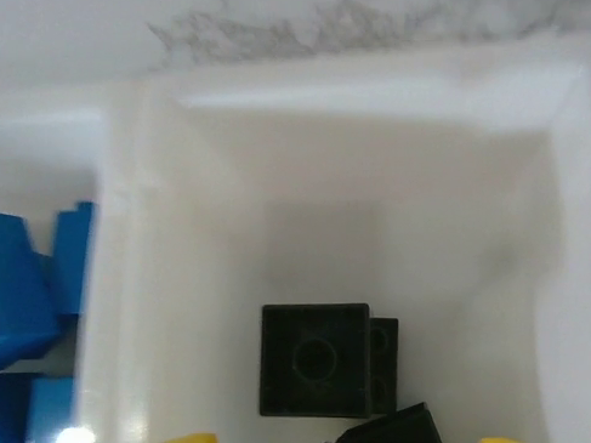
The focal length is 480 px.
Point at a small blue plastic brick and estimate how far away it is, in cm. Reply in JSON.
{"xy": [7, 321], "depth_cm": 15.2}
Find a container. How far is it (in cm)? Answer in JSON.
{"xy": [455, 188], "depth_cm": 17.6}
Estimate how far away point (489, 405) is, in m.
0.171
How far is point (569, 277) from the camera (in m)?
0.126
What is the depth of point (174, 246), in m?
0.125
